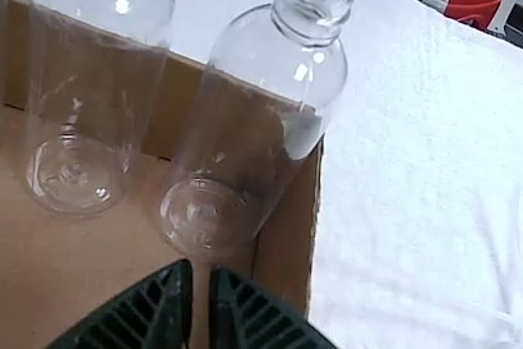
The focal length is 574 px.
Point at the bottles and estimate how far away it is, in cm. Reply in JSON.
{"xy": [95, 53], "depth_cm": 17.2}
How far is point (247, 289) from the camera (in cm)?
12.9
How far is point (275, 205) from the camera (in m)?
0.219
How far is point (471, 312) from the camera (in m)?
0.275
